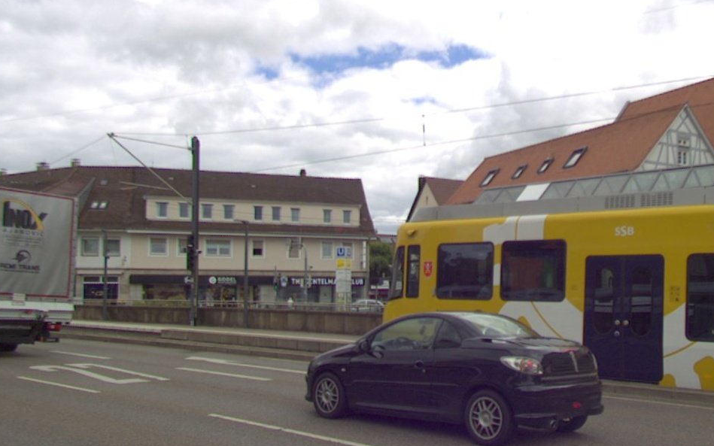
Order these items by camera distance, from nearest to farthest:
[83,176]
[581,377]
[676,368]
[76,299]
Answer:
1. [581,377]
2. [676,368]
3. [76,299]
4. [83,176]

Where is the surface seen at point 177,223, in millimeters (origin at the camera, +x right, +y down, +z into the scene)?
(-14503, 115, 63547)

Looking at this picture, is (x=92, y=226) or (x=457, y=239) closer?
(x=457, y=239)

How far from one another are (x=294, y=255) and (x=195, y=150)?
3393 cm

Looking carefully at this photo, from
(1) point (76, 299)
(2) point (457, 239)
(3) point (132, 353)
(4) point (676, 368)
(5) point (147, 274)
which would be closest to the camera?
(4) point (676, 368)

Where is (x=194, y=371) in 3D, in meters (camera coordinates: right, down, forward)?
(-3.22, 2.91, 15.36)

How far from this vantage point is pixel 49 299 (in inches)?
692

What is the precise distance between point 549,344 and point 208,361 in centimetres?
1248

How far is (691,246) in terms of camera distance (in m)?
12.4

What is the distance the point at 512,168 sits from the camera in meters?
49.7

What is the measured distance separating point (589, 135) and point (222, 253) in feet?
107

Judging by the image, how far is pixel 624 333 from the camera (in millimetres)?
12974

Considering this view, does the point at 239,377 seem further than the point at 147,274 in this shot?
No

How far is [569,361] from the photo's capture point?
22.2ft

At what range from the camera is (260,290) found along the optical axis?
2528 inches

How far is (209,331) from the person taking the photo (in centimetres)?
2935

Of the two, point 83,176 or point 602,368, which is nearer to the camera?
point 602,368

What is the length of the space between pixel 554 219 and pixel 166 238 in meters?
52.4

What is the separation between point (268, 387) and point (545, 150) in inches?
1526

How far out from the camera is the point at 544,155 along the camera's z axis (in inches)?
1882

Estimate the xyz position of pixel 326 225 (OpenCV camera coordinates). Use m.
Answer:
(-2.50, 0.21, 66.65)

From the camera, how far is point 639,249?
1300cm

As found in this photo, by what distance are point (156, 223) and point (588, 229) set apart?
53439 mm
